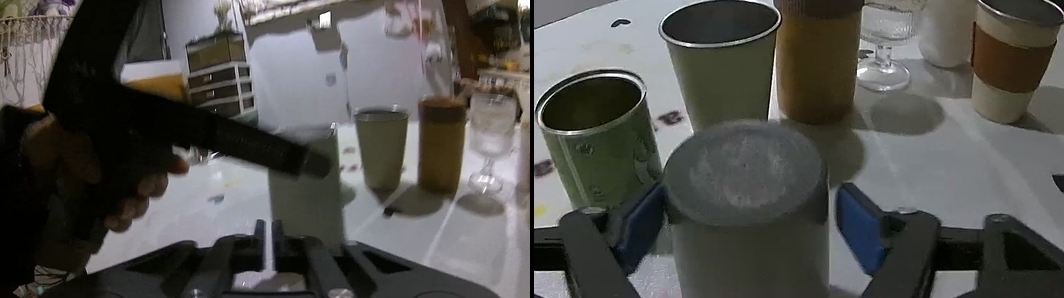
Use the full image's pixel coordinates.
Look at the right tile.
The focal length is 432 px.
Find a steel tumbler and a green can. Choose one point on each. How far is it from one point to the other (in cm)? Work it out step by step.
Steel tumbler: pixel (720, 62), depth ≈ 27.7 cm
Green can: pixel (597, 131), depth ≈ 23.9 cm
Gap in the image plane ≈ 8.1 cm
Depth gap = 27.7 - 23.9 = 3.8 cm
Straight-line distance = √(gap in the image plane² + depth gap²) = √(8.1² + 3.8²) = 8.9 cm
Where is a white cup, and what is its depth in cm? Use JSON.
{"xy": [949, 10], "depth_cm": 39.3}
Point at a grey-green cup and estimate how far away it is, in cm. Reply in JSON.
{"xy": [749, 222], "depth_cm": 11.1}
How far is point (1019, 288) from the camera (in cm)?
6.0
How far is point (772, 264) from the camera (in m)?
0.116
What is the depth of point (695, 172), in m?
0.128
